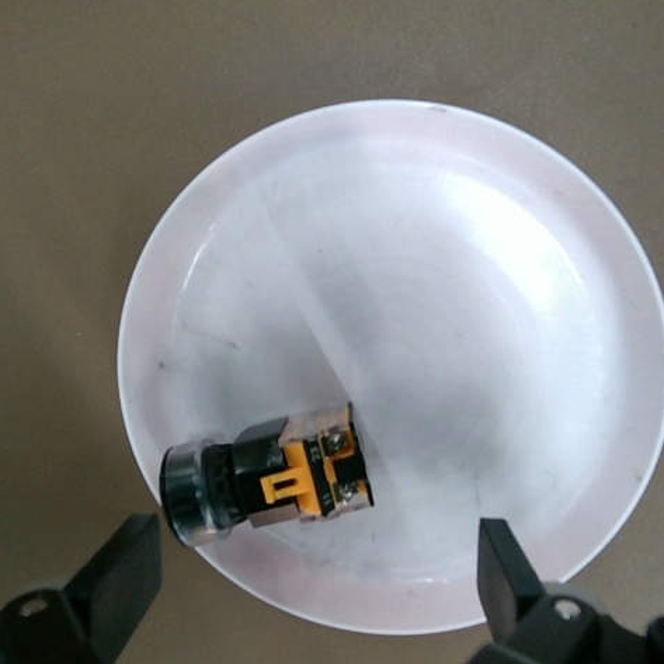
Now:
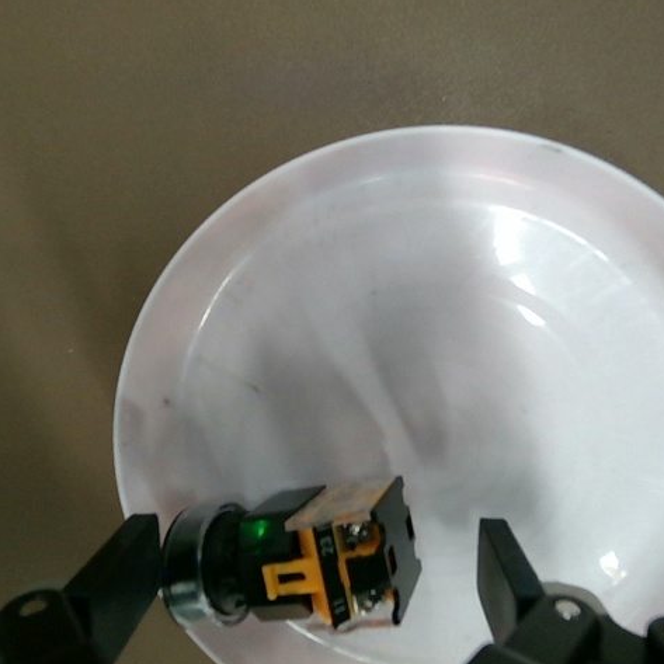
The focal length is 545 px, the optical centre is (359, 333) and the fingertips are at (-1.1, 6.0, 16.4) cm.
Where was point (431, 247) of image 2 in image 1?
[362, 207]
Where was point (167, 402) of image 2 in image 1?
[162, 365]
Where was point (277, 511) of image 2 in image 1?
[260, 437]
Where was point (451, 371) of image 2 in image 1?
[393, 309]
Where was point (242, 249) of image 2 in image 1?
[205, 227]
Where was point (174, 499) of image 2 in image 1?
[175, 445]
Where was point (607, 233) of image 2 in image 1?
[503, 176]
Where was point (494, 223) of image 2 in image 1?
[411, 180]
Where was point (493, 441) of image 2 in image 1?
[437, 365]
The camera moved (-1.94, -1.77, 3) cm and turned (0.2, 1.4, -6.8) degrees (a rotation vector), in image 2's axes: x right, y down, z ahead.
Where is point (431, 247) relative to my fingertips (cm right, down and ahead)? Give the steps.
In image 1: (362, 207)
Lens distortion: small
With the camera's turn undone = (362, 207) rotated by (-0.2, -1.4, 6.8) degrees = (363, 209)
Disparity in x = 363 − 431 = -68 px
Pixels from centre = 363 − 359 = 4 px
Depth = (focal length × move right − pixels from centre × move ahead) / disparity = (545 × (-1.94) − 4 × 3) / (-68) = (-1057.3 − 12) / (-68) = -1069.3 / (-68) = 15.7 cm
Right of the camera = (x − centre x) × depth / focal length = (431 − 359) × 15.7 / 545 = 2.1 cm
Down from the camera = (y − centre y) × depth / focal length = (247 − 333) × 15.7 / 545 = -2.5 cm
Offset = (right, down, depth) − fingertips = (2.1, -2.5, 15.7) − (-1.1, 6.0, 16.4) = (3.2, -8.5, -0.7) cm
Between the fingers? no
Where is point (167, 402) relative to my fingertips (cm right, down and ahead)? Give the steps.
In image 1: (162, 365)
Lens distortion: small
With the camera's turn undone = (162, 365) rotated by (-0.2, -1.4, 6.8) degrees = (144, 343)
Disparity in y = 343 − 402 = -59 px
Pixels from centre = 343 − 333 = 10 px
Depth = (focal length × move down − pixels from centre × move ahead) / disparity = (545 × (-1.77) − 10 × 3) / (-59) = (-964.65 − 30) / (-59) = -994.65 / (-59) = 16.9 cm
Right of the camera = (x − centre x) × depth / focal length = (167 − 359) × 16.9 / 545 = -6.0 cm
Down from the camera = (y − centre y) × depth / focal length = (402 − 333) × 16.9 / 545 = 2.1 cm
Offset = (right, down, depth) − fingertips = (-6.0, 2.1, 16.9) − (-1.1, 6.0, 16.4) = (-4.9, -3.9, 0.5) cm
Between the fingers? no
